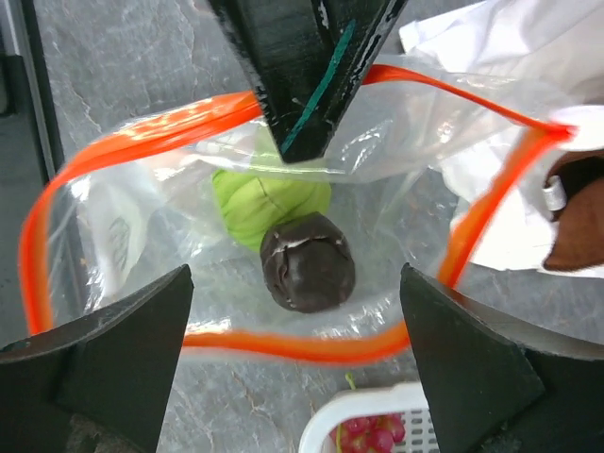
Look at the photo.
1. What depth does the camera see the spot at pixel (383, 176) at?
335 millimeters
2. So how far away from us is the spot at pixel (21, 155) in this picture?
312 millimeters
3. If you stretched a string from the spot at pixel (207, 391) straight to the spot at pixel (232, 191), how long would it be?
189 millimeters
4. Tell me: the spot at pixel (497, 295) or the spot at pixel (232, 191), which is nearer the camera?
the spot at pixel (232, 191)
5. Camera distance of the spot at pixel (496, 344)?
77 millimeters
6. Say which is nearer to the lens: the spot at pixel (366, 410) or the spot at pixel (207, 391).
the spot at pixel (366, 410)
